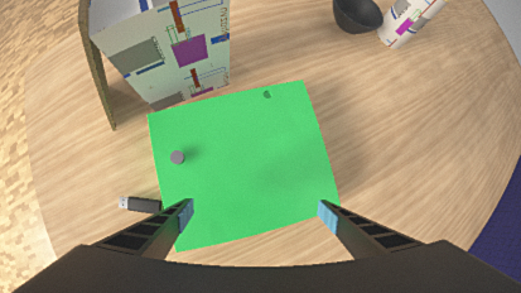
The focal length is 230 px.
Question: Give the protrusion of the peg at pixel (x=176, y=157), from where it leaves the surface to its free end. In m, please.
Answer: 0.007

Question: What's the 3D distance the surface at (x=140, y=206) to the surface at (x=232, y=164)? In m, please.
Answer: 0.108

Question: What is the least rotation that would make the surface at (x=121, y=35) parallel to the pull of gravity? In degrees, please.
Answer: 0

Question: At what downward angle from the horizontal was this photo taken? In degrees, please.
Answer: 77

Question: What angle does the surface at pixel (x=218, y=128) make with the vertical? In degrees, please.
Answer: 90

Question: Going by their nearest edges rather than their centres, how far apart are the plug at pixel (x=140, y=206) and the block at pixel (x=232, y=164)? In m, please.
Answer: 0.010

